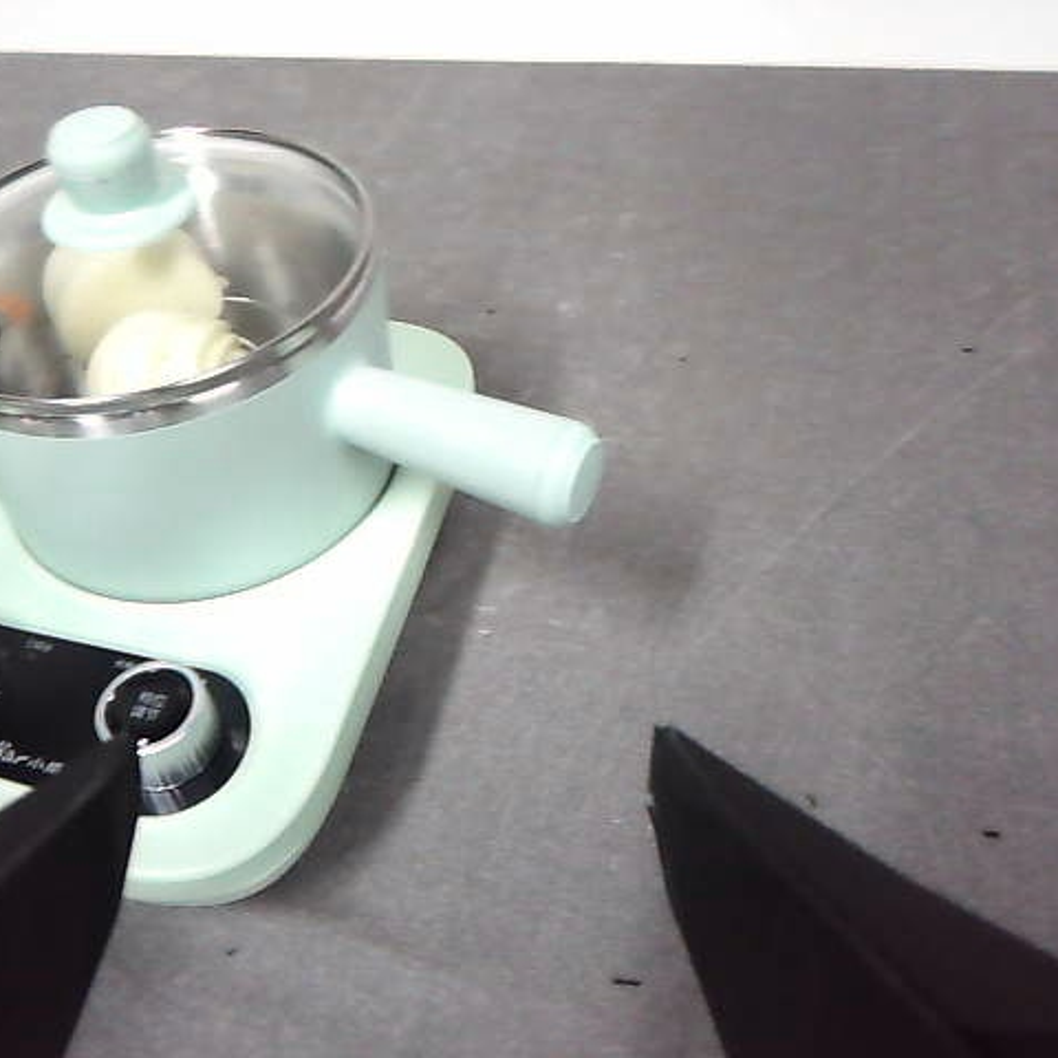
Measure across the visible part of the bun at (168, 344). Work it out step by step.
True span: about 4.9 cm
Opposite edges: (86, 365), (228, 330)
Span in the image = sqrt((228 - 86)^2 + (365 - 330)^2) = 146 px
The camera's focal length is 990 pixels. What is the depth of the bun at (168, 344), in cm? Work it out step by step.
Depth = focal length * true span / span in the image = 990 * 4.9 / 146 = 33.2 cm
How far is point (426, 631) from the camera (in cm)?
39.0
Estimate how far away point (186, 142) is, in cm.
36.4
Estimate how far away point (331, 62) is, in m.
0.753
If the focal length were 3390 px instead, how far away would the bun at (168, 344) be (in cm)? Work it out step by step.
Depth = focal length * true span / span in the image = 3390 * 4.9 / 146 = 113.8 cm
